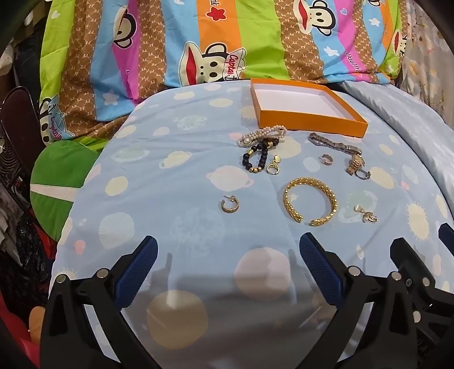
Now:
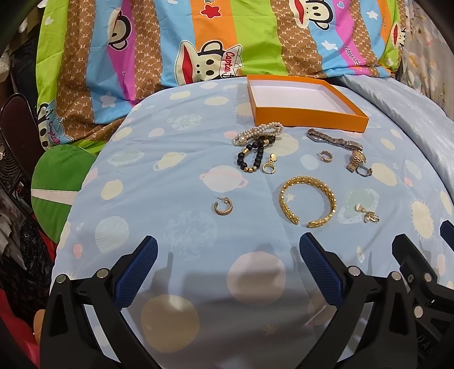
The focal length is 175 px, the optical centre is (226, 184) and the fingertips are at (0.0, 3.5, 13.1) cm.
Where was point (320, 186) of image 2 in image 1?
[321, 188]
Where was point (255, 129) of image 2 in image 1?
[259, 131]
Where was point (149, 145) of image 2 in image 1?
[154, 143]
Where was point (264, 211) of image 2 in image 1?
[269, 210]
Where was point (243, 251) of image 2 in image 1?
[251, 247]
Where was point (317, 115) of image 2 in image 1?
[318, 120]
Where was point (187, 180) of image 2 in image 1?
[193, 179]
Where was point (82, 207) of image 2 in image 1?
[85, 203]
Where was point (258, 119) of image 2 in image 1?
[263, 122]
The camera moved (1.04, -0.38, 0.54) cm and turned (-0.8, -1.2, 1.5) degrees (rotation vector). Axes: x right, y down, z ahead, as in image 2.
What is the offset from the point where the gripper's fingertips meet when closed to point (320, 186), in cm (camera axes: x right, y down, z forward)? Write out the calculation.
Match in image 1: (321, 188)
Lens distortion: too large to triangulate
Depth ≈ 16.8 cm
Right of the camera ≈ 10.0 cm
Down from the camera ≈ 0.3 cm
From the fingertips = (right, down, depth) − fingertips = (10.0, 0.3, 16.8) − (0.0, 3.5, 13.1) = (10.0, -3.2, 3.7) cm
Between the fingers? no
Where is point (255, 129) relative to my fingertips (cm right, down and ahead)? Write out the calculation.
Match in image 1: (259, 131)
Lens distortion: small
With the camera's turn undone = (259, 131) rotated by (0.8, 1.2, -1.5) degrees = (262, 127)
Parallax in x = 262 − 255 = 7 px, too small to triangulate
Depth ≈ 22.0 cm
Right of the camera ≈ 3.7 cm
Down from the camera ≈ -7.3 cm
From the fingertips = (right, down, depth) − fingertips = (3.7, -7.3, 22.0) − (0.0, 3.5, 13.1) = (3.7, -10.8, 8.9) cm
Between the fingers? no
